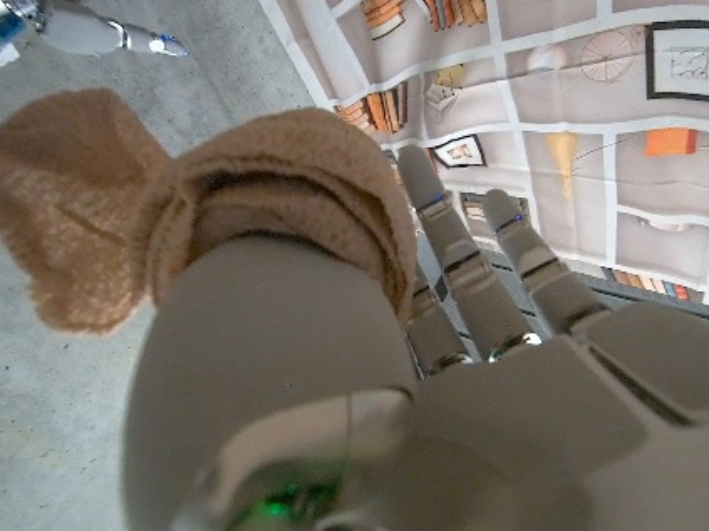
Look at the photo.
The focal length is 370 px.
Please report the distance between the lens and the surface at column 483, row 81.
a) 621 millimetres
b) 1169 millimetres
a) 621 millimetres
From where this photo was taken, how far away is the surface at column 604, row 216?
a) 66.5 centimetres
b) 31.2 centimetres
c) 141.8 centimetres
a) 66.5 centimetres
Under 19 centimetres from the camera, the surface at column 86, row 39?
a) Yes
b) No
b) No
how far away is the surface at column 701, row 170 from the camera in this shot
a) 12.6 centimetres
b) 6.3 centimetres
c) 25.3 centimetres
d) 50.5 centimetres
d) 50.5 centimetres
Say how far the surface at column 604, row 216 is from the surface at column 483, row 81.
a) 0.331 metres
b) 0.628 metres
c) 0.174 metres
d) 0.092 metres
a) 0.331 metres
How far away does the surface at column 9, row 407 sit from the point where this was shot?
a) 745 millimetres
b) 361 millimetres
a) 745 millimetres
